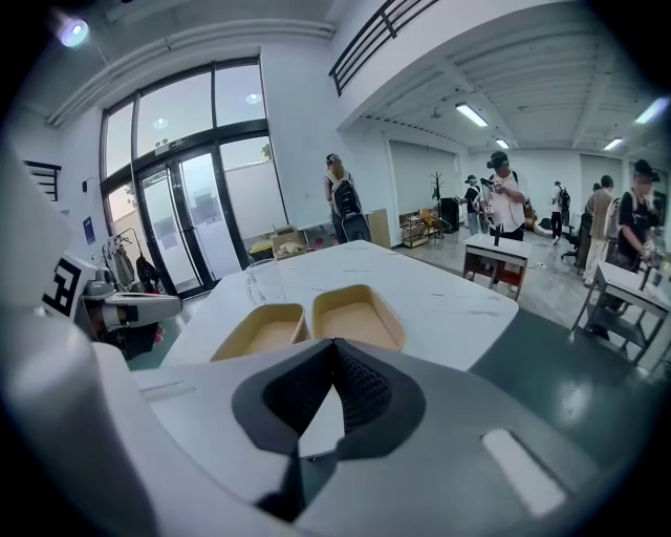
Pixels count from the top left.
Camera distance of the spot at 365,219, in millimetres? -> 1915 mm.
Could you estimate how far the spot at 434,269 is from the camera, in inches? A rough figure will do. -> 15 in.
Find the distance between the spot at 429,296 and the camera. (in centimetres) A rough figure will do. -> 29 cm.
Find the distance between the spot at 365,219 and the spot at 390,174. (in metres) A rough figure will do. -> 2.00 m.
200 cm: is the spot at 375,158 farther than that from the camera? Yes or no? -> Yes.
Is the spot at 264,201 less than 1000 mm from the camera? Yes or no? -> No.
